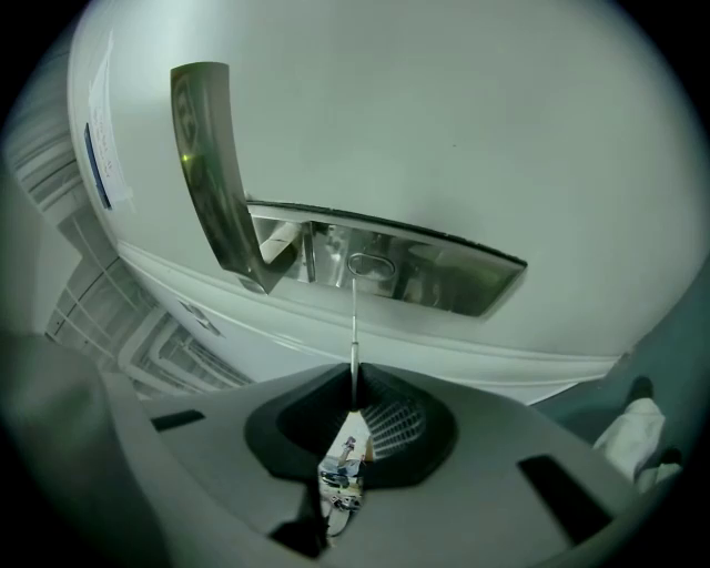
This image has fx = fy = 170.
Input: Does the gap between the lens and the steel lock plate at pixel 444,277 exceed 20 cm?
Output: nope
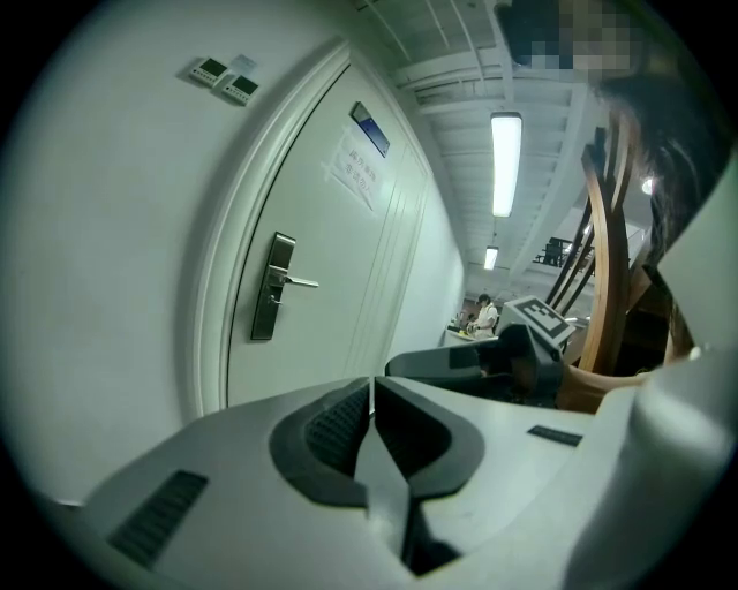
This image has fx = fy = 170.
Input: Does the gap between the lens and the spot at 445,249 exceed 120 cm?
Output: yep
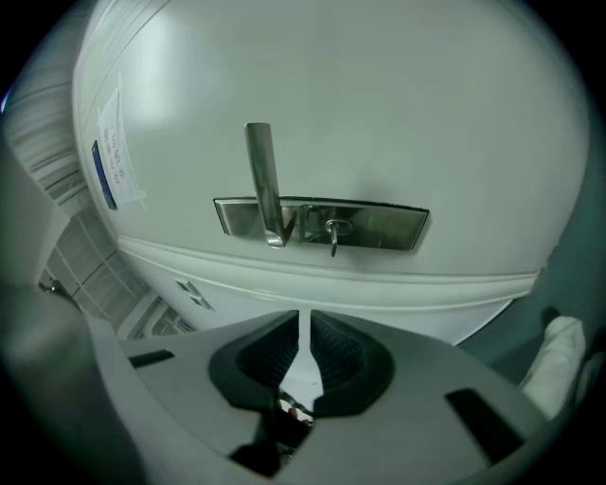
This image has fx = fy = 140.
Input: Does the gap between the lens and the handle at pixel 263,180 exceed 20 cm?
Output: nope
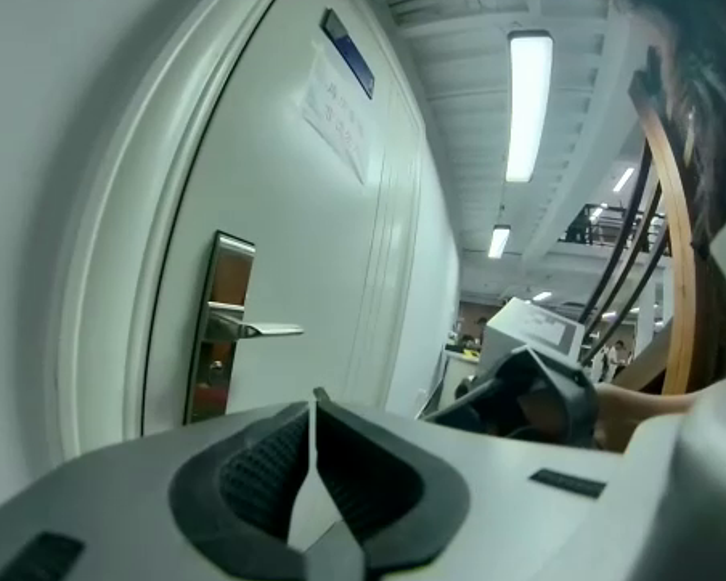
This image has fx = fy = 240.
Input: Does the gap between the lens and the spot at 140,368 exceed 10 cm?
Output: yep
